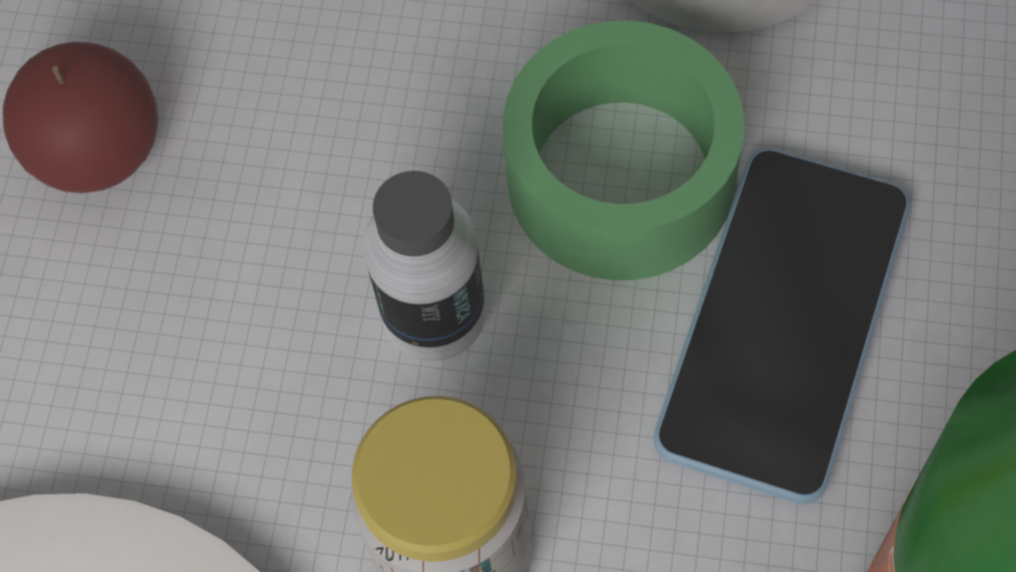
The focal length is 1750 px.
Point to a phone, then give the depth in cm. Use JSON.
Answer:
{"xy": [783, 326], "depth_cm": 72.9}

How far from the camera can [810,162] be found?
761mm

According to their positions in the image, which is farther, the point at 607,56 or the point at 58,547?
the point at 607,56

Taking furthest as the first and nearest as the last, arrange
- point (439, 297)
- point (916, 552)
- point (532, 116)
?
point (532, 116)
point (439, 297)
point (916, 552)

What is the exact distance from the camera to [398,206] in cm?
65.7

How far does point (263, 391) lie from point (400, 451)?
0.472 ft

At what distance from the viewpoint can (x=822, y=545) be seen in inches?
27.49

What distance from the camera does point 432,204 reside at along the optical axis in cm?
65.7

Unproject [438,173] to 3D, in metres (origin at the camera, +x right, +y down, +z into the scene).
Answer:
(-0.031, -0.050, 0.776)

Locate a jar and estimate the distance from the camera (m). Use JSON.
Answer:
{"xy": [440, 491], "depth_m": 0.602}

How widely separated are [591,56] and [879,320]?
6.52 inches

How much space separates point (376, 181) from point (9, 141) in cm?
15.8

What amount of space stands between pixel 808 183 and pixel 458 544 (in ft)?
0.838

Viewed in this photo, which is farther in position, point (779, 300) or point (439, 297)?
point (779, 300)

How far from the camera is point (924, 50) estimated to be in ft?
2.596

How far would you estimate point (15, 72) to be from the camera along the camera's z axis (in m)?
0.807

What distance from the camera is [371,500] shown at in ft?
1.975

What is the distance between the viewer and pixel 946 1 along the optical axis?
2.630ft

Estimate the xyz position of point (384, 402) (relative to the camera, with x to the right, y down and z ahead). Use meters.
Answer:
(-0.052, 0.049, 0.732)
